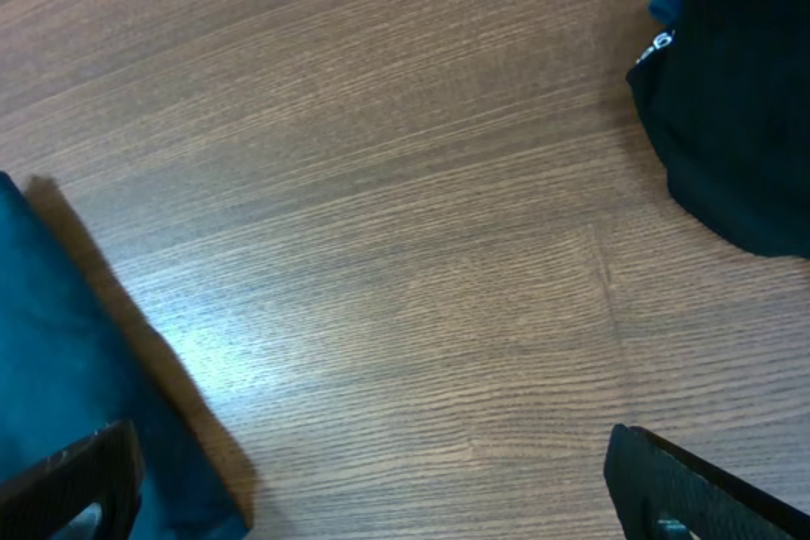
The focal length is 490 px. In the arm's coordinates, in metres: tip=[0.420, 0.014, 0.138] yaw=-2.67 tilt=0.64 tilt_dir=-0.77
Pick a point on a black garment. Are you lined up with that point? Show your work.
Black garment: at (750, 90)
Spot straight below the gripper: (456, 390)
Offset right in the picture: about 0.127 m
Offset up in the picture: about 0.125 m
Picture right, in the arm's axes = (cos(yaw), sin(yaw)) = (cos(-2.67), sin(-2.67)) = (-0.891, -0.454)
Picture up, in the arm's axes = (-sin(yaw), cos(yaw)) = (0.454, -0.891)
Move = offset right * picture right + offset up * picture up = 0.127 * (-0.891, -0.454) + 0.125 * (0.454, -0.891) = (-0.056, -0.169) m
Goal = tip + move = (0.420, 0.014) + (-0.056, -0.169) = (0.364, -0.155) m
Length of the move = sqrt((-0.056)^2 + (-0.169)^2) = 0.178 m
Lined up (within 0.02 m)? 0.178 >= 0.02, so no
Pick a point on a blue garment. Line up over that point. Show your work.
Blue garment: at (26, 374)
Spot straight below the gripper: (456, 390)
Offset right in the picture: about -0.247 m
Offset up in the picture: about 0.004 m
Picture right, in the arm's axes = (cos(yaw), sin(yaw)) = (cos(-2.67), sin(-2.67)) = (-0.891, -0.454)
Picture up, in the arm's axes = (-sin(yaw), cos(yaw)) = (0.454, -0.891)
Move = offset right * picture right + offset up * picture up = -0.247 * (-0.891, -0.454) + 0.004 * (0.454, -0.891) = (0.222, 0.109) m
Goal = tip + move = (0.420, 0.014) + (0.222, 0.109) = (0.642, 0.123) m
Length of the move = sqrt(0.222^2 + 0.109^2) = 0.247 m
Lined up already (within 0.02 m)? 0.247 >= 0.02, so no
